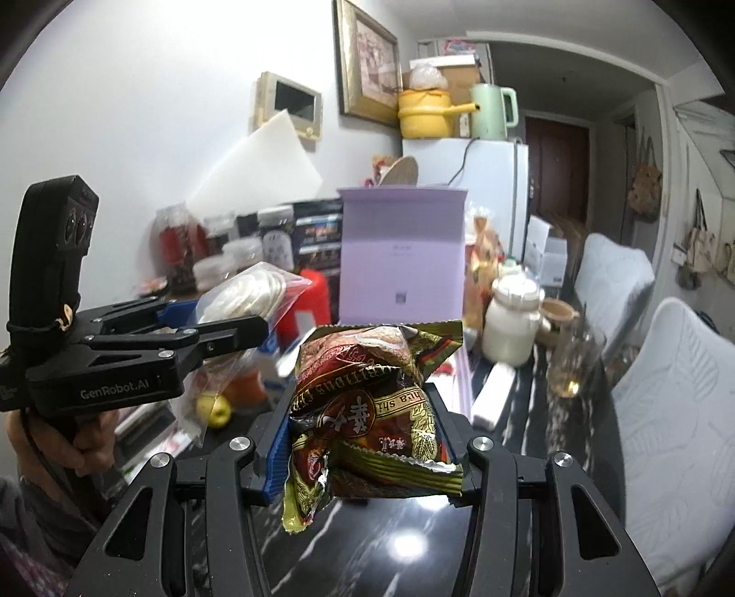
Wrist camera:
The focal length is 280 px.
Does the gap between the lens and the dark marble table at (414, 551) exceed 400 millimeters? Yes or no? no
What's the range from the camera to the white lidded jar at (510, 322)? 404 millimeters
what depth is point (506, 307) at 406 millimeters
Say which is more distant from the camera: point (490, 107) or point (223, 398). point (490, 107)
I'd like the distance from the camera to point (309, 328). 436 millimeters
